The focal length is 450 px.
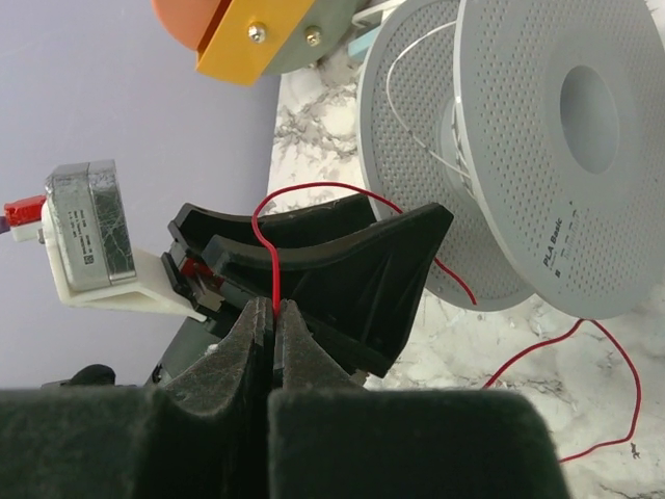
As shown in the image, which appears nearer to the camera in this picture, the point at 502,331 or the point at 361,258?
the point at 361,258

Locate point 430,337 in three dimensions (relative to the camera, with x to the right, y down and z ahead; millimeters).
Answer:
(94, 85, 447)

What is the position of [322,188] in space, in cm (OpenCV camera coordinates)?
(-1.5, -8.3, 62.3)

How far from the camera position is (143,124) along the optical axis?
0.692 m

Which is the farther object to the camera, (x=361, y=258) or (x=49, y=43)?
(x=49, y=43)

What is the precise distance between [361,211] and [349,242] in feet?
0.200

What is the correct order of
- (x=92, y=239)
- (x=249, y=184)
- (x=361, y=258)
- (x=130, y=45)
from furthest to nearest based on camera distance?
(x=249, y=184) > (x=130, y=45) > (x=361, y=258) > (x=92, y=239)

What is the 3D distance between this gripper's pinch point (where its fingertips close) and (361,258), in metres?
0.064

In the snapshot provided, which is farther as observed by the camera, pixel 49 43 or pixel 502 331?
pixel 49 43

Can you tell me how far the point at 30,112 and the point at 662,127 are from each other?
71.5cm

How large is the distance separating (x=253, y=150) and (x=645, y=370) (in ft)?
2.143

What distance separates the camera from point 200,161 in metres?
0.748

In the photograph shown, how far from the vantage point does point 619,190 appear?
0.244 m

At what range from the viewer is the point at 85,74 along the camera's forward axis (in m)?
0.638

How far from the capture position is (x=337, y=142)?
0.603 metres

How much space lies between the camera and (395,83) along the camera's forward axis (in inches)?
9.52

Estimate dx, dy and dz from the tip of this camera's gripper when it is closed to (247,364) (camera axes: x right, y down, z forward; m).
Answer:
(0.001, 0.003, -0.059)

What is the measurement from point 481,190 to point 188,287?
0.404ft

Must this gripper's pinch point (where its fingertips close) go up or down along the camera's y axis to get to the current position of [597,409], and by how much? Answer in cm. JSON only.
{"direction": "down", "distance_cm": 8.9}

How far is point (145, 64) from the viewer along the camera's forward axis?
0.682 m

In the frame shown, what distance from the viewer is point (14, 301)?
62.3cm

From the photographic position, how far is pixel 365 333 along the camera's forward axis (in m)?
0.204

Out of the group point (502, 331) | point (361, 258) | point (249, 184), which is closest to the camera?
point (361, 258)

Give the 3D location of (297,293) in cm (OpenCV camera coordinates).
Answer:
(-1.5, 1.8, 18.5)

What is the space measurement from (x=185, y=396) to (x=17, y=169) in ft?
2.289

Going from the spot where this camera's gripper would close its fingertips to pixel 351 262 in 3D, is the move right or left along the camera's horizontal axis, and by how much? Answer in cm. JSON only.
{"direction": "right", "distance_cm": 2.6}
